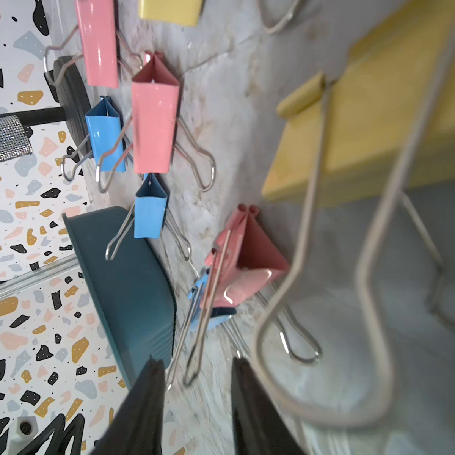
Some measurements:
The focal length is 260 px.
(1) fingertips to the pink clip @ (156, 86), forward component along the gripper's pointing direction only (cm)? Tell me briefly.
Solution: Around 5.8 centimeters forward.
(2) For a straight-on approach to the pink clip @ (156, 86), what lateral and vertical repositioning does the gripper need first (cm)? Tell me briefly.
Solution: 1.9 centimeters left and 8.9 centimeters up, then it's aligned.
